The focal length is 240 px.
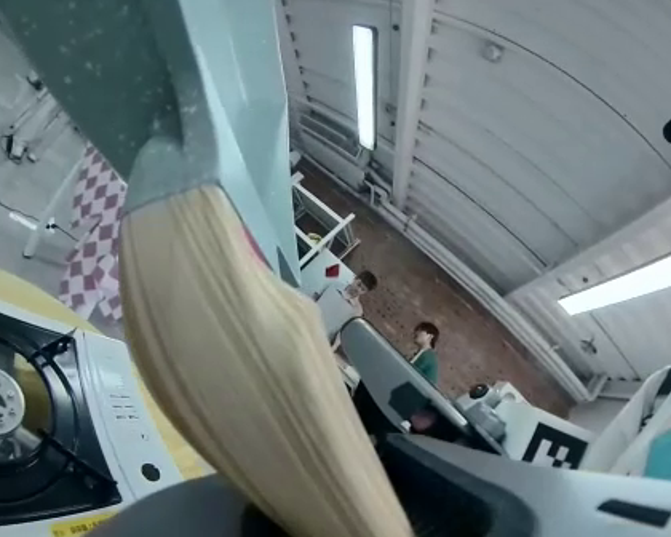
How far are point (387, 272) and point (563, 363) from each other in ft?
8.517

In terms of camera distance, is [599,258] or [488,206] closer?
[599,258]

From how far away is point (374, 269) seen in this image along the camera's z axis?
10.764 feet

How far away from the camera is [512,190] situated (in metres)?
1.836

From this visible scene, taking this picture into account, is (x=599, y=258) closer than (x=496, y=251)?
Yes

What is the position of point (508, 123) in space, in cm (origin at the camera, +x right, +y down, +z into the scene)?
(124.1, -117.1, 147.2)

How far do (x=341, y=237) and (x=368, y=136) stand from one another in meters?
1.294

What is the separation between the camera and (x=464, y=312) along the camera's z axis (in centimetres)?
283.8

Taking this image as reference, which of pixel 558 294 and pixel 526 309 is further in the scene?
pixel 526 309

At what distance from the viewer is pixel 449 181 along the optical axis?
2464mm

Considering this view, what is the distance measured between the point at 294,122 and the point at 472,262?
3.643 m

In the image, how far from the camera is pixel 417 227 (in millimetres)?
3002

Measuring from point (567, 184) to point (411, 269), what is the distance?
6.918 ft

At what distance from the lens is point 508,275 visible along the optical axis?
2.552 m

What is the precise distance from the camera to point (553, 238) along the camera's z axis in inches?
66.86

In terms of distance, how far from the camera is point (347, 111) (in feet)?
9.927

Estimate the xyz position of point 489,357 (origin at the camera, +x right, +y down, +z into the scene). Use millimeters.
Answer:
(1975, 1098, 2559)

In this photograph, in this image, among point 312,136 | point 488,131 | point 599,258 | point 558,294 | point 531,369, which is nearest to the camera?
point 599,258

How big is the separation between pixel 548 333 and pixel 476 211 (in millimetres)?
1983

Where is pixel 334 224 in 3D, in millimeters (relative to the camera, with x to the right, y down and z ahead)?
(-15, -554, 3093)

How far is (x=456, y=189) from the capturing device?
96.20 inches

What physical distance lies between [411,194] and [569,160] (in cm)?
212.5

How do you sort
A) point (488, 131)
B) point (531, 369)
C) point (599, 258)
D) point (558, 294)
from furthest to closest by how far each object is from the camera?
point (531, 369), point (558, 294), point (488, 131), point (599, 258)
